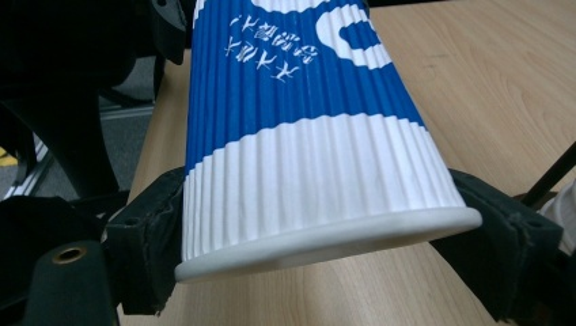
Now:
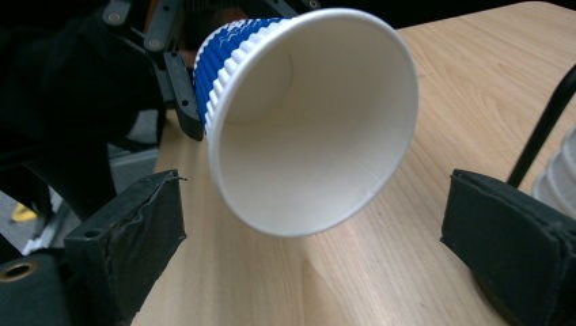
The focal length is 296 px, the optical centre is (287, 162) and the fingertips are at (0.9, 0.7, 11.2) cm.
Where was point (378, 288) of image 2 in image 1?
[384, 273]
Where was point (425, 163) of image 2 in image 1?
[442, 148]
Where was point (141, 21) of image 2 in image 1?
out of view
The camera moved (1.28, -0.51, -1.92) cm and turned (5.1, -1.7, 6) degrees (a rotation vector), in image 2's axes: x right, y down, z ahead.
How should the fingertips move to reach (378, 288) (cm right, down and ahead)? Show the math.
Same point in image 1: (384, 273)
Lens distortion: small
Corrected for the turn = (384, 273) rotated by (-5.1, 1.7, -6) degrees = (411, 294)
Disparity in x = 411 - 378 = 33 px
Pixels from centre = 411 - 287 = 124 px
Depth = (focal length * move right - pixels from centre * move ahead) / disparity = (296 * 1.28 - 124 * (-1.92)) / 33 = (378.88 - (-238.08)) / 33 = 616.96 / 33 = 18.7 cm
Right of the camera = (x - centre x) * depth / focal length = (378 - 287) * 18.7 / 296 = 5.7 cm
Down from the camera = (y - centre y) * depth / focal length = (288 - 162) * 18.7 / 296 = 8.0 cm
Offset = (right, down, depth) - fingertips = (5.7, 8.0, 18.7) - (0.9, 0.7, 11.2) = (4.8, 7.3, 7.5) cm
Between the fingers? no
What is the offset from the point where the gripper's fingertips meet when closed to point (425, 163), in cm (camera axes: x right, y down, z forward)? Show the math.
Same point in image 1: (442, 148)
Lens distortion: small
Corrected for the turn = (442, 148) rotated by (-5.1, 1.7, -6) degrees = (452, 157)
Disparity in x = 452 - 425 = 27 px
Pixels from centre = 452 - 287 = 165 px
Depth = (focal length * move right - pixels from centre * move ahead) / disparity = (296 * 1.28 - 165 * (-1.92)) / 27 = (378.88 - (-316.8)) / 27 = 695.68 / 27 = 25.8 cm
Right of the camera = (x - centre x) * depth / focal length = (425 - 287) * 25.8 / 296 = 12.0 cm
Down from the camera = (y - centre y) * depth / focal length = (163 - 162) * 25.8 / 296 = 0.1 cm
Offset = (right, down, depth) - fingertips = (12.0, 0.1, 25.8) - (0.9, 0.7, 11.2) = (11.1, -0.6, 14.6) cm
Between the fingers? no
